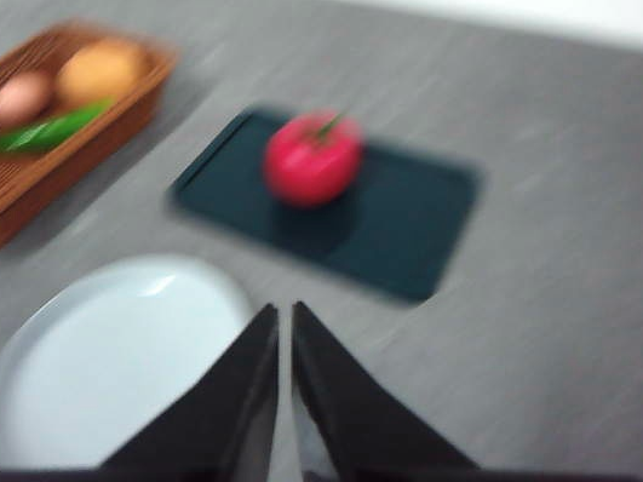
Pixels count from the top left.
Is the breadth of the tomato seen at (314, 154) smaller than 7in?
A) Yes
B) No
A
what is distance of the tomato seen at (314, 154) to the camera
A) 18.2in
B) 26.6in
A
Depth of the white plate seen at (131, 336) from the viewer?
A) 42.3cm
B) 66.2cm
A
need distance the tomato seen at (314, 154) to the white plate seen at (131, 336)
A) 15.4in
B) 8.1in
B
